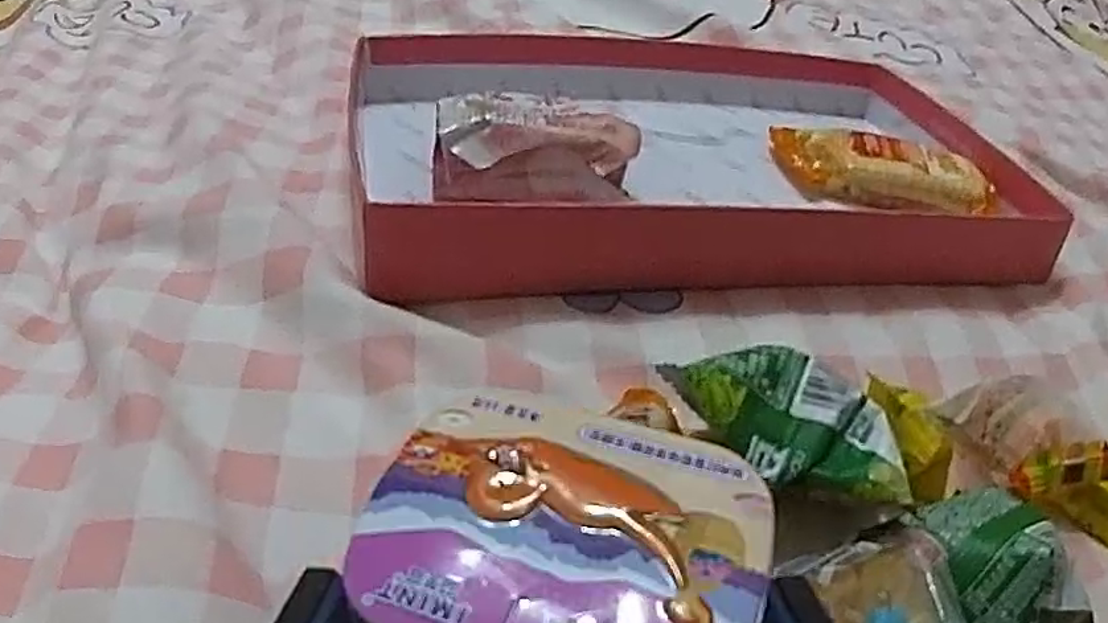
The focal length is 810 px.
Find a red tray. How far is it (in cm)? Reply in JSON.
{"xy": [717, 261], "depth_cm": 25.8}
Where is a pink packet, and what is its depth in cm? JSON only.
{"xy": [534, 135], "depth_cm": 26.2}
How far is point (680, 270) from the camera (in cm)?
25.7
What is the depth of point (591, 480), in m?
0.117
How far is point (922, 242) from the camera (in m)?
0.270
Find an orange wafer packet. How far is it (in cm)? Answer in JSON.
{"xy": [882, 163], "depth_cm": 31.9}
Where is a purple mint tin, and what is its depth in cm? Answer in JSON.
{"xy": [562, 569], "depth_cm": 10.7}
